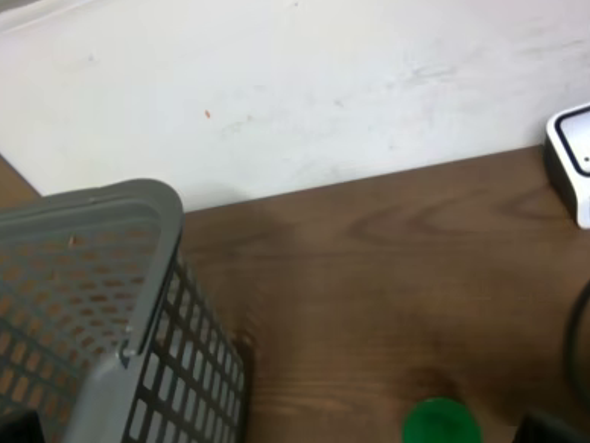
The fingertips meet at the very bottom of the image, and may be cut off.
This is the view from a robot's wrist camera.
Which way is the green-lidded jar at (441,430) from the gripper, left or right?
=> right
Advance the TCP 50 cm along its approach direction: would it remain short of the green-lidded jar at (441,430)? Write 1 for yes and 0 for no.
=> 0
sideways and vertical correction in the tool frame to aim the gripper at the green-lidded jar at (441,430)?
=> right 14.2 cm, then down 23.8 cm
